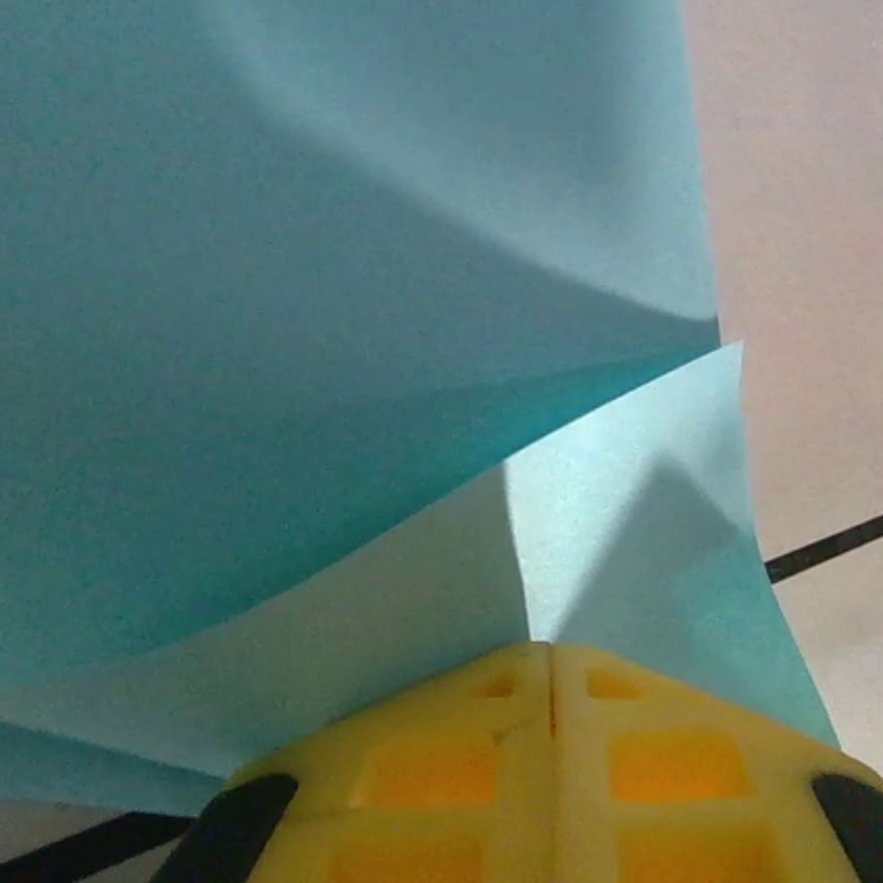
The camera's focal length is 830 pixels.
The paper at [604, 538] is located 2 centimeters from the end effector's fingertips.
